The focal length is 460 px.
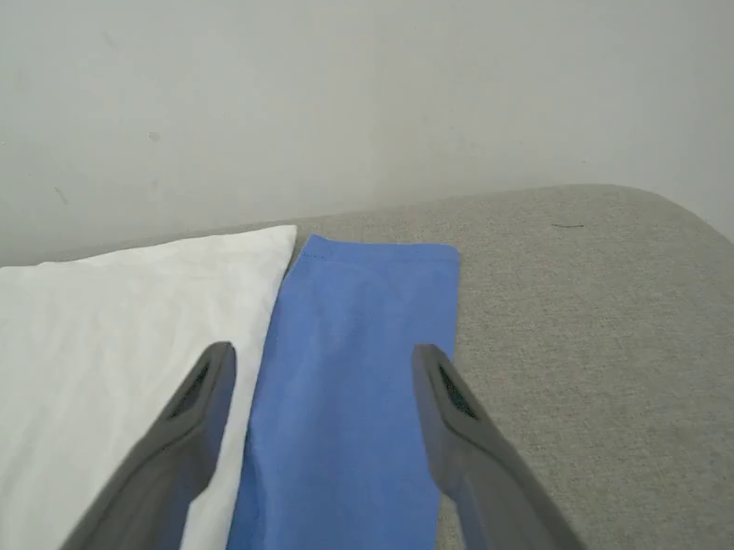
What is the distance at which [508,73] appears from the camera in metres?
0.447

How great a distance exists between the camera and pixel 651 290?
27.8cm

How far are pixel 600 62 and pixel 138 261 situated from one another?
1.454 ft

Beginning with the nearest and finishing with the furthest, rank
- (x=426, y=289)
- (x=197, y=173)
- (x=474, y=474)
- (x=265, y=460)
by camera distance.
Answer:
(x=474, y=474) < (x=265, y=460) < (x=426, y=289) < (x=197, y=173)

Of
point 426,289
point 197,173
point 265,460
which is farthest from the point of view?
point 197,173

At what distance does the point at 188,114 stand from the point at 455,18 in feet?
0.846

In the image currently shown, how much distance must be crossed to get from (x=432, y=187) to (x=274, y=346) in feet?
1.102

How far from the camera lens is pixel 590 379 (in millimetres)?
221

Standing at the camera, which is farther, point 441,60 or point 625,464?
point 441,60

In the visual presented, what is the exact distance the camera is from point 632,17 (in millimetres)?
426

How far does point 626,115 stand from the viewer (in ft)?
1.595

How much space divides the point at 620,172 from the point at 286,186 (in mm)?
364

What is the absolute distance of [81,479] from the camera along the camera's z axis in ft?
0.588

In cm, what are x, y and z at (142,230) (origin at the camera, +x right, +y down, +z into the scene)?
(-26.0, -5.2, 51.6)

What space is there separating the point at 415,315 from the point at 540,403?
0.249 ft

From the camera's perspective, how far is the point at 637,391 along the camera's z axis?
0.709ft

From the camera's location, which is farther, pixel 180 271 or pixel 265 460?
pixel 180 271

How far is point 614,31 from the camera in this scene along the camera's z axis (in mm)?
432

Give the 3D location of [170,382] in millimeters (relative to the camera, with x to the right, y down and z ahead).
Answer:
(-98, 54, 219)

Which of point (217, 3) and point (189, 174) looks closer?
point (217, 3)

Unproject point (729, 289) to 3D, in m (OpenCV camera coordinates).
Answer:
(0.210, 0.009, 0.280)

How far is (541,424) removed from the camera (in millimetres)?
201

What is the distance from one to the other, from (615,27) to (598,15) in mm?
22
